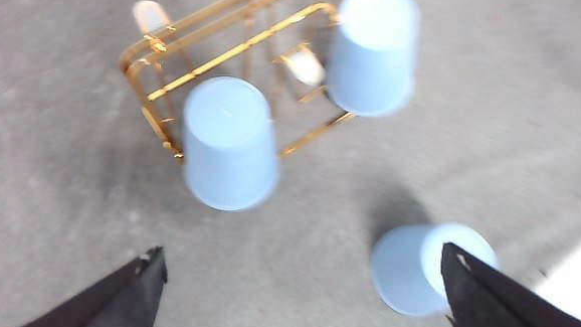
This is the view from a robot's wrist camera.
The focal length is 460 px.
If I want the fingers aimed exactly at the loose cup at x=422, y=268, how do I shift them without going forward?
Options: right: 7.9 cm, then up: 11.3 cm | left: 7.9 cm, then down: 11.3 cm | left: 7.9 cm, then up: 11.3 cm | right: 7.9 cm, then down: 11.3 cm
right: 7.9 cm, then down: 11.3 cm
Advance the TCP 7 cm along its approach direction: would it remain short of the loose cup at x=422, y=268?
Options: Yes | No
Yes
